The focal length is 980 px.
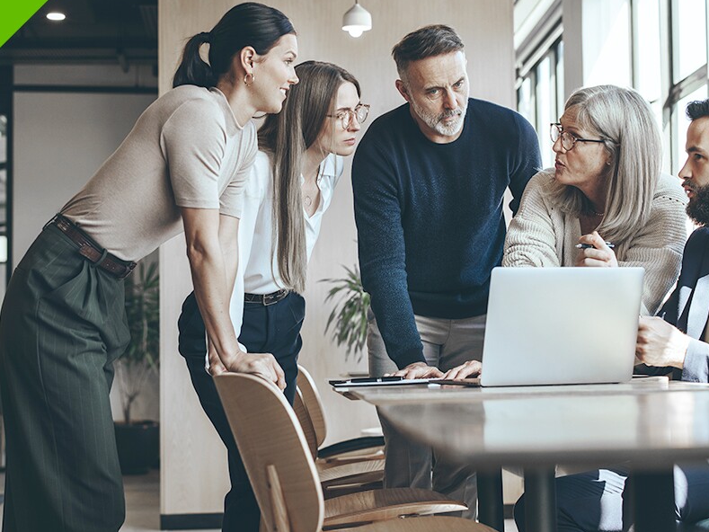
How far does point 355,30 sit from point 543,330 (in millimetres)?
3327

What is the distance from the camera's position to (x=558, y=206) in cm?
253

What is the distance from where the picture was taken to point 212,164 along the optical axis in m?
2.11

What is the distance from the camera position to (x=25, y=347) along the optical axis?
2.05 metres

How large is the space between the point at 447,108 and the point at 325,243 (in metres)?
2.57

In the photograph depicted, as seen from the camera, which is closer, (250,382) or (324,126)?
(250,382)

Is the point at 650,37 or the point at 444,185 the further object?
the point at 650,37

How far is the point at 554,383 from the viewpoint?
77.9 inches

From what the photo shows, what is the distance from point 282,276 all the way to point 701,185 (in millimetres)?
1091

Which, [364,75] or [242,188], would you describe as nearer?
[242,188]

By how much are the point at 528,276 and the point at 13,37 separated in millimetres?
6951

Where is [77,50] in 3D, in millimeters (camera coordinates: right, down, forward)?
(-2265, -1761, 8032)

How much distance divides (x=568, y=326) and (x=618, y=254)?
547mm

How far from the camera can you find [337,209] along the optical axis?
17.5 feet

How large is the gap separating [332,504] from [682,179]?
1224mm

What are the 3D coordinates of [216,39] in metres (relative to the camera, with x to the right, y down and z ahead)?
(-0.34, -0.55, 2.38)

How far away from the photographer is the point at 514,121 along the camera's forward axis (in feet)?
9.78

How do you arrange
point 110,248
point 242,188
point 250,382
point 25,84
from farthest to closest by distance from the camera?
point 25,84, point 242,188, point 110,248, point 250,382

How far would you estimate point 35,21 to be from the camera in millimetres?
7558

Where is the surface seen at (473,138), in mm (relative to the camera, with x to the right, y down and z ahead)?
(351, -376, 2910)

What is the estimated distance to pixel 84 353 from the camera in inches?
82.1

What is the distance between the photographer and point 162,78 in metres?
5.08

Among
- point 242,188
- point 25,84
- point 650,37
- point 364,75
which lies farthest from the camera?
point 25,84
